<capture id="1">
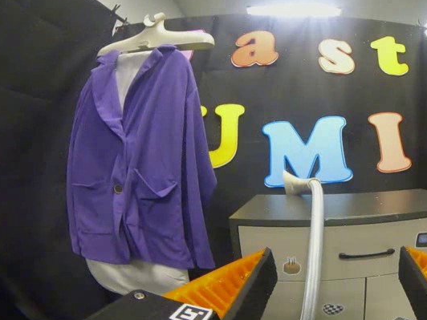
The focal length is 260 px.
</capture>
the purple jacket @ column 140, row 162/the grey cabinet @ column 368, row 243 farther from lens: The purple jacket.
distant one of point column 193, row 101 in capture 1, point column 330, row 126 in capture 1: Point column 330, row 126 in capture 1.
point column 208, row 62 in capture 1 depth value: 1.23 metres.
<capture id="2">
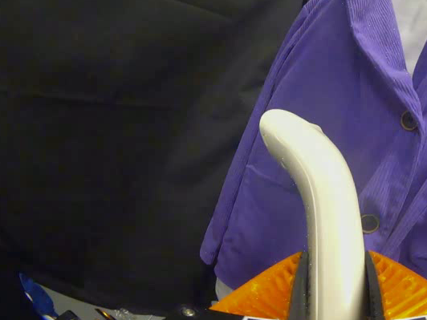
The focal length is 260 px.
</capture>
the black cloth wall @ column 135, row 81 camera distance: 0.73 metres.
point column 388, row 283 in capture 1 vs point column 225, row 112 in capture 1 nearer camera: Point column 388, row 283 in capture 1.
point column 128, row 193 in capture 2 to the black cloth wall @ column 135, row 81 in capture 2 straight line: 0.41 metres.
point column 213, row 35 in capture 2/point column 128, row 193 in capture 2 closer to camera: Point column 213, row 35 in capture 2.
